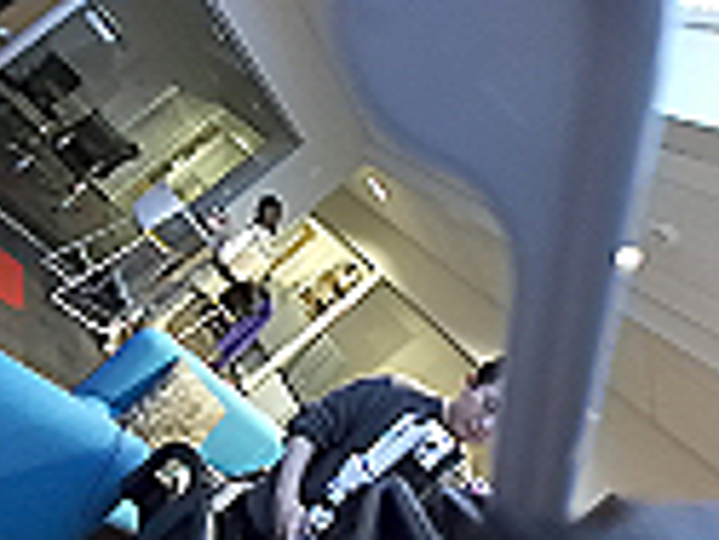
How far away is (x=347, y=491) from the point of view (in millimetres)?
1429

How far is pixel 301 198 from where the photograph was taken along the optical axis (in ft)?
16.734

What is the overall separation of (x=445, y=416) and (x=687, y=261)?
168.7 cm

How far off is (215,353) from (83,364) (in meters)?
1.268

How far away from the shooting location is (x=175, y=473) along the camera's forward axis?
114.2cm

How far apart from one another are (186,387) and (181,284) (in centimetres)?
199.0

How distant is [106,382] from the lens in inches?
81.68

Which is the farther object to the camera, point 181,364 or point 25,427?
point 181,364

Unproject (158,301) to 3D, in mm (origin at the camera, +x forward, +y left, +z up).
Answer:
(3928, 1573, -247)

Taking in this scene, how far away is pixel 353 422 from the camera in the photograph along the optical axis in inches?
66.61

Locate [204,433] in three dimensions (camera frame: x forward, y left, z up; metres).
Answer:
(2.217, 0.685, -0.724)

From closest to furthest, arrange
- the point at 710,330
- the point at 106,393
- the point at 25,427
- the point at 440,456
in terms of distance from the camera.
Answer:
1. the point at 25,427
2. the point at 440,456
3. the point at 106,393
4. the point at 710,330

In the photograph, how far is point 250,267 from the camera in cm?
396.6

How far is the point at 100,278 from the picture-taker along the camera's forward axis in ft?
14.658

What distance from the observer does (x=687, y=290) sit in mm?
2773

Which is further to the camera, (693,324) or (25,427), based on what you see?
(693,324)

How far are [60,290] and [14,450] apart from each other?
3.159m

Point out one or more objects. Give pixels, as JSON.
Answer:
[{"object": "hanger", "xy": [566, 215]}]
